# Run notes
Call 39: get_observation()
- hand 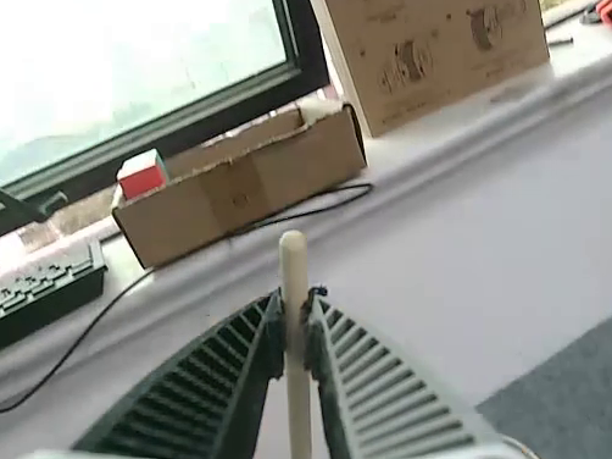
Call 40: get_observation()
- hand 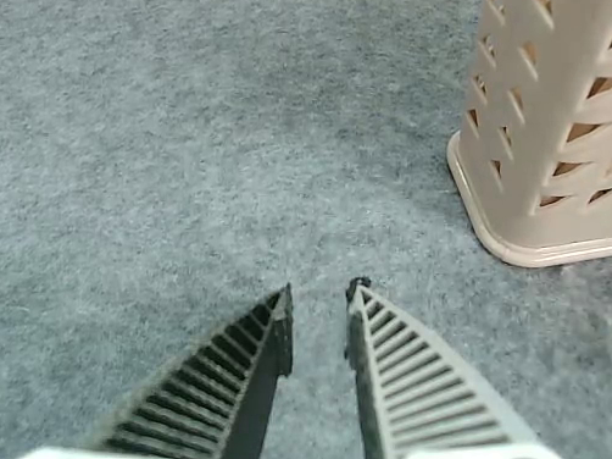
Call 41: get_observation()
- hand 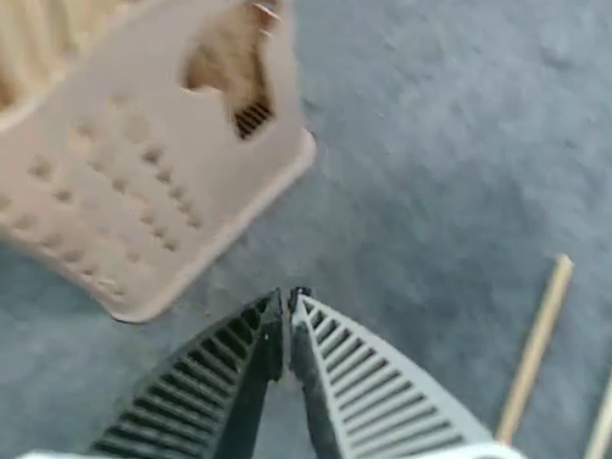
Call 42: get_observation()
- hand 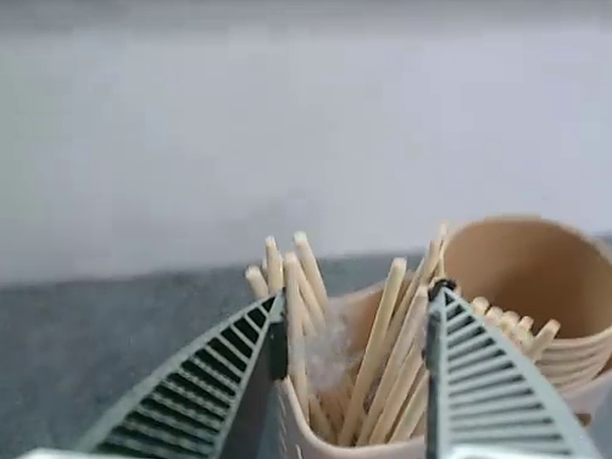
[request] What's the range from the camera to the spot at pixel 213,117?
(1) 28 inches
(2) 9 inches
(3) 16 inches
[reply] 3
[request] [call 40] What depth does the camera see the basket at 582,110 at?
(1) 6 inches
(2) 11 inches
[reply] 1
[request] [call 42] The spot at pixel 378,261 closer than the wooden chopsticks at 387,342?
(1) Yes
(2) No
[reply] 2
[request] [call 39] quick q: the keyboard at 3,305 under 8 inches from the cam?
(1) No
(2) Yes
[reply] 1
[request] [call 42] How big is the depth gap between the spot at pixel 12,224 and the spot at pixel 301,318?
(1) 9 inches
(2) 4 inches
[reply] 1
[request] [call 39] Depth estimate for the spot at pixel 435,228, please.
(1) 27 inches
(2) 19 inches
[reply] 2
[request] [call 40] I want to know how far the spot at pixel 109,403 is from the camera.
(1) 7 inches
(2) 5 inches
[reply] 1
